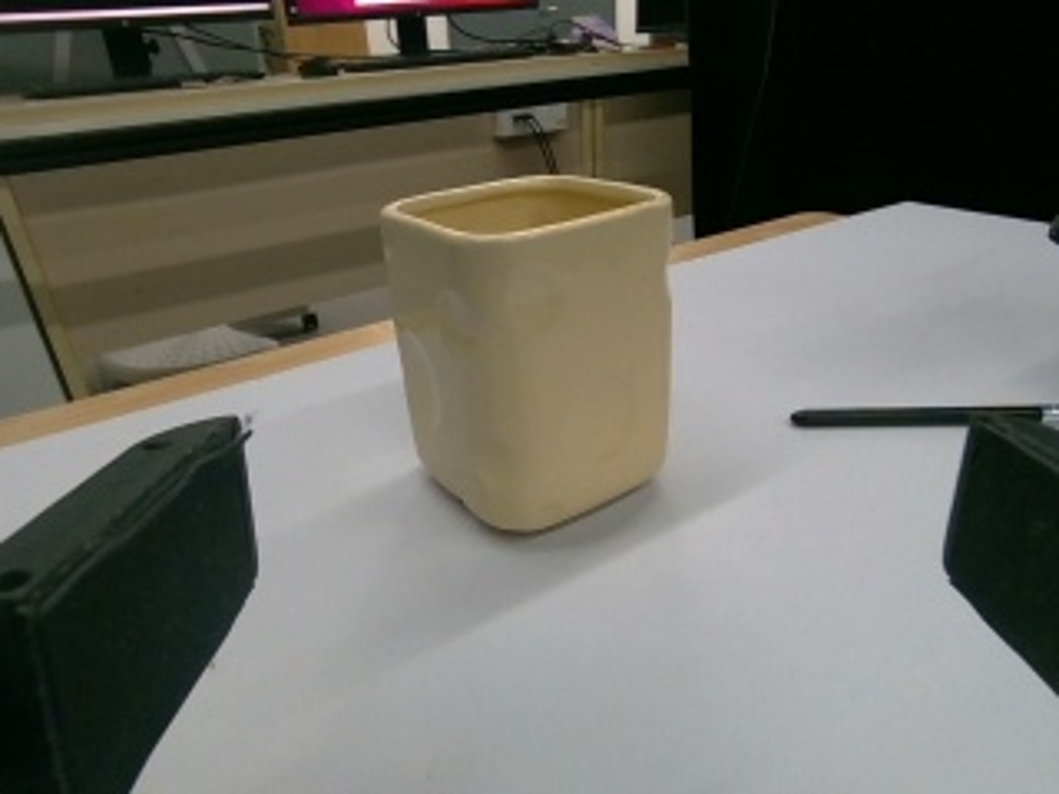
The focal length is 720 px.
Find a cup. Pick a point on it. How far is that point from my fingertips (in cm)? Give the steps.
Where the fingertips would meet: at (581, 443), depth ≈ 11.4 cm
Cup: at (531, 349), depth ≈ 22.1 cm
Forward = object depth - fingertip depth = 22.1 - 11.4 = 10.7 cm
Right of the fingertips ≈ -0.6 cm
Down from the fingertips ≈ -2.2 cm
Total distance = sqrt(forward^2 + right^2 + down^2) = sqrt(10.7^2 + (-0.6)^2 + (-2.2)^2) = 10.9 cm
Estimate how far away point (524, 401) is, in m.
0.23
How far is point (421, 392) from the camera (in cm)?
26.5
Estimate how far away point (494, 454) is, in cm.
24.0
